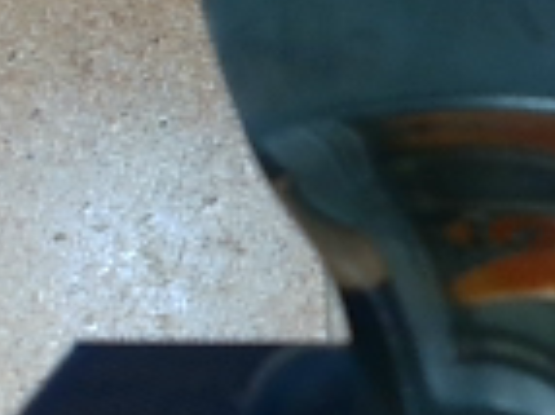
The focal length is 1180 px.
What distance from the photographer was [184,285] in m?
0.270

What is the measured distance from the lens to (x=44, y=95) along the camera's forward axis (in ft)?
0.903

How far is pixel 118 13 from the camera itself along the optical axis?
27.2 cm

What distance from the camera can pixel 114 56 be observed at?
0.893 ft

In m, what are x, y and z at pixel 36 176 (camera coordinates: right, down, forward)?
(-0.054, -0.007, 0.276)

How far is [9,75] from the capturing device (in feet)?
0.907

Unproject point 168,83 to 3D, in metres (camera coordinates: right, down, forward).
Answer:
(-0.024, -0.028, 0.270)

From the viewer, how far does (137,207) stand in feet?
0.891

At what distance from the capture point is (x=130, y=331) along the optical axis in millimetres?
272

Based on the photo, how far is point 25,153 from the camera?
0.276 meters

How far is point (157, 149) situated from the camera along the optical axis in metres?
0.271

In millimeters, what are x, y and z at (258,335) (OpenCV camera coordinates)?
(-4, 29, 266)
